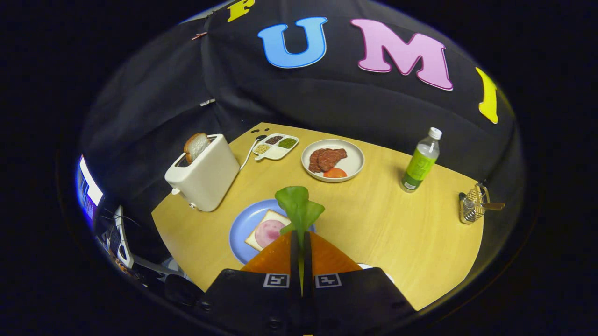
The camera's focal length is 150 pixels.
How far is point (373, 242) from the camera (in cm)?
28.6
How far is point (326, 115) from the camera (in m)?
0.617
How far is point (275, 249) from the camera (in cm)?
10.6
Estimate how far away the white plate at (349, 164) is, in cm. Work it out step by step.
True size ≈ 20.4 cm
Opposite edges: (301, 160), (364, 160)
Apparent size = 364 − 301 = 63 px
Distance = focal length × true size ÷ apparent size = 150 × 20.4 ÷ 63 = 48.6 cm
